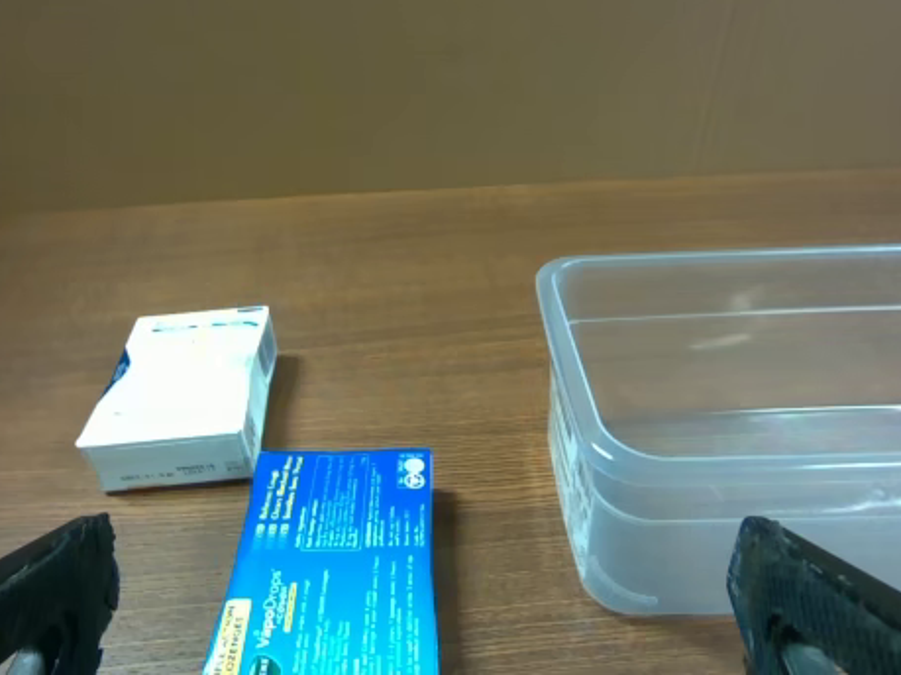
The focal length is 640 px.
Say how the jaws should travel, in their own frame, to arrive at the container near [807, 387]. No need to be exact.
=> right 20 cm, down 11 cm, forward 22 cm
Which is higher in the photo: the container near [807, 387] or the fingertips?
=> the container near [807, 387]
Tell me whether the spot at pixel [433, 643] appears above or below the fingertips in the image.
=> below
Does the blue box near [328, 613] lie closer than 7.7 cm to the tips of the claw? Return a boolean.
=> false
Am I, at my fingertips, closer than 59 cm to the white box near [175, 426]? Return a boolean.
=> true
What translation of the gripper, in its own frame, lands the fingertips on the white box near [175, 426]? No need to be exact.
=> left 12 cm, down 10 cm, forward 18 cm
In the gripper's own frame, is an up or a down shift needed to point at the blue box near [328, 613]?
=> down
